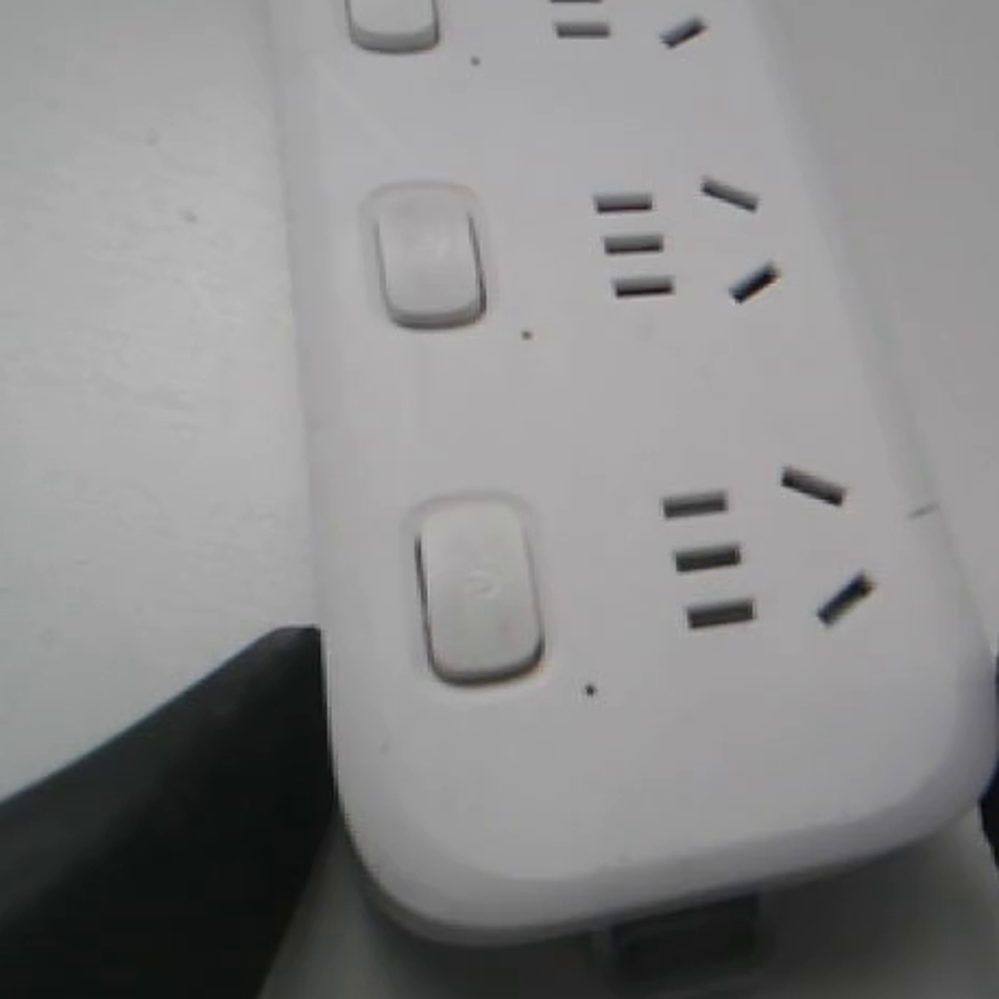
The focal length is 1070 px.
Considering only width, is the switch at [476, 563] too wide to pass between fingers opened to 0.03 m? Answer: no
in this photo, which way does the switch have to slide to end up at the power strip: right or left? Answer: right
